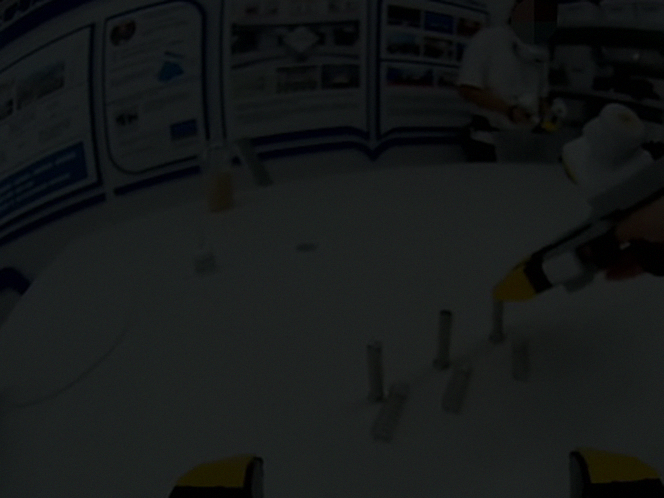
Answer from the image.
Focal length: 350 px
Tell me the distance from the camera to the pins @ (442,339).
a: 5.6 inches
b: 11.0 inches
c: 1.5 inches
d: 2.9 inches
b
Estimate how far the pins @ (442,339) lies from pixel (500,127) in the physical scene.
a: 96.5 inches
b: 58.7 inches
b
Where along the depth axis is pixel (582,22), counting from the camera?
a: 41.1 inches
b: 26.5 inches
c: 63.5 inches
c
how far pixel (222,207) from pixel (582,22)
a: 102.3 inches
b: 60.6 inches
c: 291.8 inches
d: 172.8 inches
a
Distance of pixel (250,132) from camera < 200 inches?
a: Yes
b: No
a
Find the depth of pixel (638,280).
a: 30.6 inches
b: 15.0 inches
b
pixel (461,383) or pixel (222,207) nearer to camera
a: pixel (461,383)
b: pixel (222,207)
a
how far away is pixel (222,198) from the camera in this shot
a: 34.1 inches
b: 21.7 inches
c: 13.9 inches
a
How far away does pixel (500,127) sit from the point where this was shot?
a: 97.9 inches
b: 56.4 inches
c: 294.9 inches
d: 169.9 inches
b
